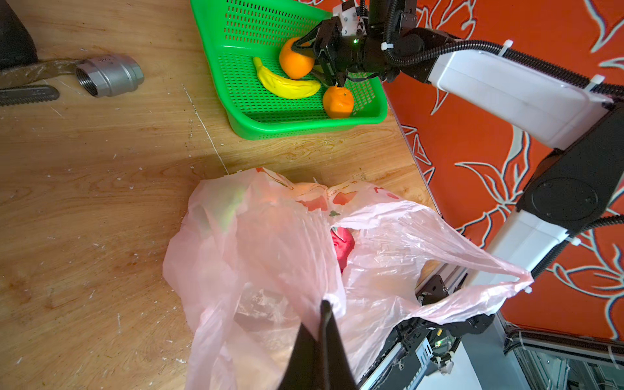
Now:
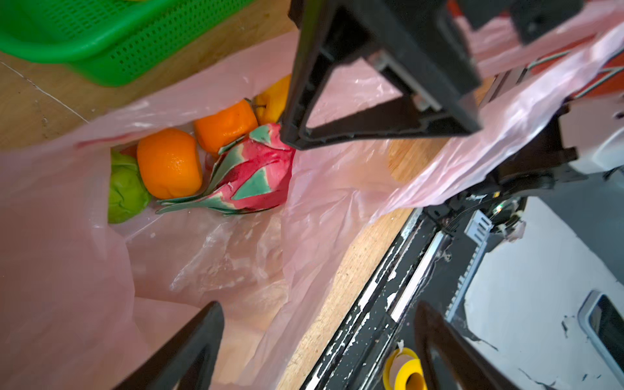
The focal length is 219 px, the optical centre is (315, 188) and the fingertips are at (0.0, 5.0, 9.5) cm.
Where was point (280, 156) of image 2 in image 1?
[341, 246]
